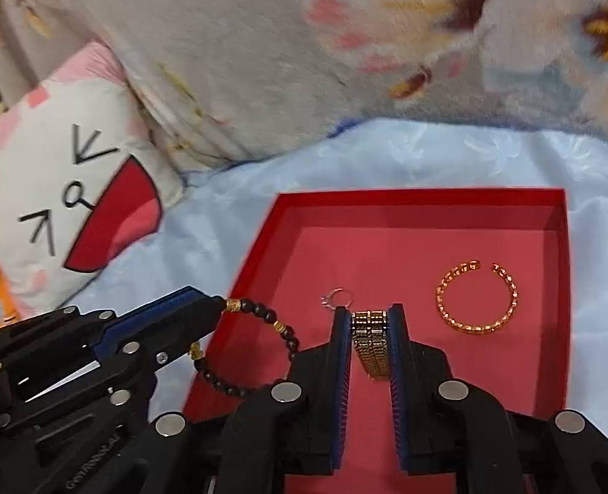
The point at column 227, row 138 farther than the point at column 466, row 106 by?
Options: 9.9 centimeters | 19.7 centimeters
19.7 centimeters
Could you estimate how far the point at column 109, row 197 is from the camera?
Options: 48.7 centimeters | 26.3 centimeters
48.7 centimeters
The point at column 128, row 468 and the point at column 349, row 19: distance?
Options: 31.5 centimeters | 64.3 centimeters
31.5 centimeters
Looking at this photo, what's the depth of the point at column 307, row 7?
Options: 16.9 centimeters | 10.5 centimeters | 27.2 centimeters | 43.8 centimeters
27.2 centimeters
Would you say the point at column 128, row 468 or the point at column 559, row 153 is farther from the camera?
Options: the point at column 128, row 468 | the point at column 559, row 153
the point at column 559, row 153
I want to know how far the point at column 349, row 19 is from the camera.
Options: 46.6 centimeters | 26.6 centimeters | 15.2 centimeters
26.6 centimeters
